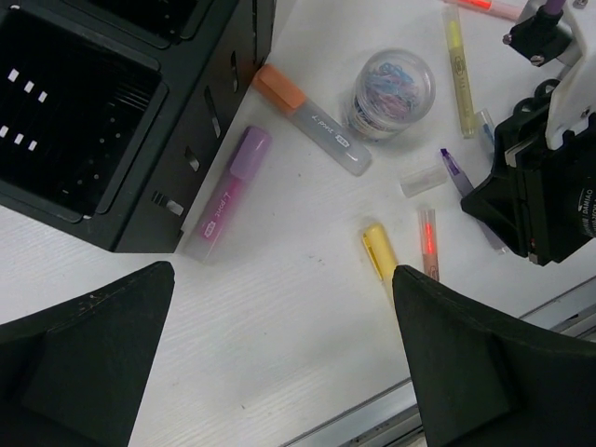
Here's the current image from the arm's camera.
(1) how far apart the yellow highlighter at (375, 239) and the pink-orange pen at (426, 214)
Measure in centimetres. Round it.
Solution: Around 6 centimetres.
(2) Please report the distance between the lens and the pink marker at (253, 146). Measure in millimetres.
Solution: 288 millimetres from the camera.
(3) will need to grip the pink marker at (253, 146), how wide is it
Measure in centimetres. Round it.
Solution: 2 centimetres
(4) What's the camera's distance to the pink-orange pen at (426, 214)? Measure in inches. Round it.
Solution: Its depth is about 12 inches.
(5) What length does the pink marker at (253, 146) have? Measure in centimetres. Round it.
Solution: That's around 12 centimetres.
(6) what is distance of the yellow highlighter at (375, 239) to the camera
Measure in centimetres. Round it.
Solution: The depth is 29 centimetres.
